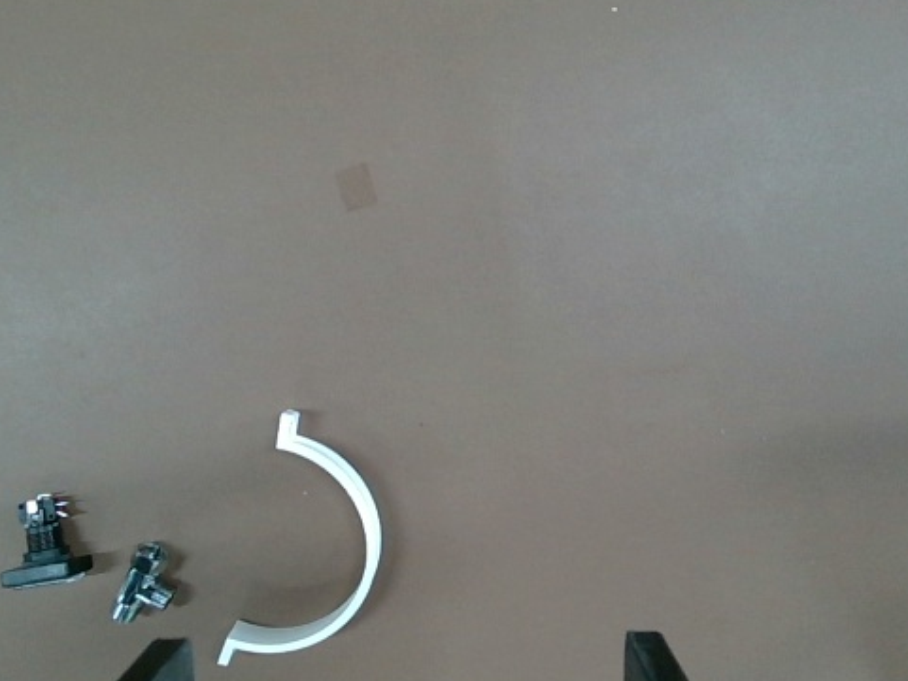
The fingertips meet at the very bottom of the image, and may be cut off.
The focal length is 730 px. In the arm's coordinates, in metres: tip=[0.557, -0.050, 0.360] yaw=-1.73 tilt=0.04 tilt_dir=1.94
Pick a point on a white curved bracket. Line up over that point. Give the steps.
White curved bracket: at (261, 640)
Spot straight below the gripper: (462, 407)
Offset right in the image ≈ -0.150 m
Offset up in the image ≈ -0.170 m
Image right, in the arm's axes = (cos(yaw), sin(yaw)) = (cos(-1.73), sin(-1.73)) = (-0.159, -0.987)
Image up, in the arm's axes = (-sin(yaw), cos(yaw)) = (0.987, -0.159)
Move = offset right × image right + offset up × image up = -0.150 × (-0.159, -0.987) + (-0.170) × (0.987, -0.159) = (-0.144, 0.175) m
Goal = tip + move = (0.557, -0.050) + (-0.144, 0.175) = (0.413, 0.125) m
Length of the move = √((-0.144)² + 0.175²) = 0.227 m
Lined up before the move (within 0.02 m)? 0.227 ≥ 0.02, so no
